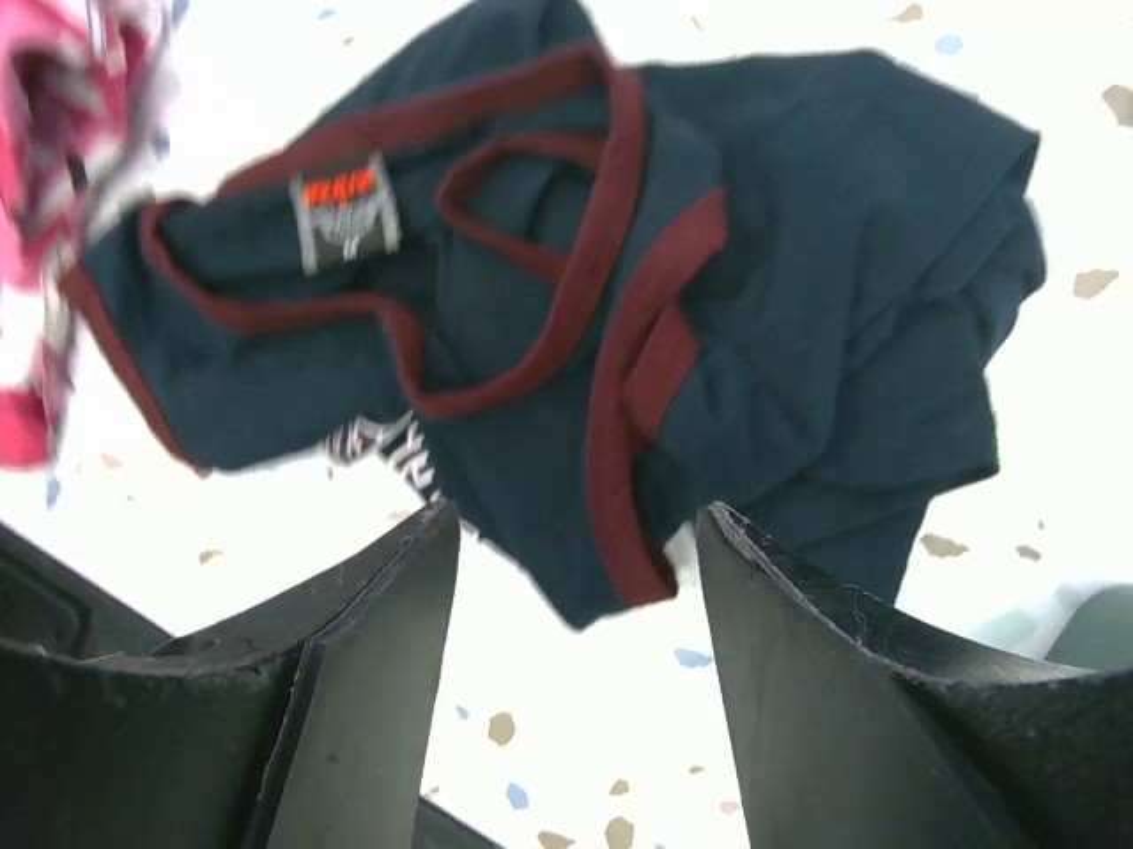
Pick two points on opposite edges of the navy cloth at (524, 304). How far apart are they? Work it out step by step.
Real span ≈ 38.3 cm
Endpoints: (110, 232), (985, 385)
Span in pixels = √((985 − 110)² + (385 − 232)²) = 888 px
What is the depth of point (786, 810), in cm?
8.6
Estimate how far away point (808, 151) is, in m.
0.241
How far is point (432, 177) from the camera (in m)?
0.290
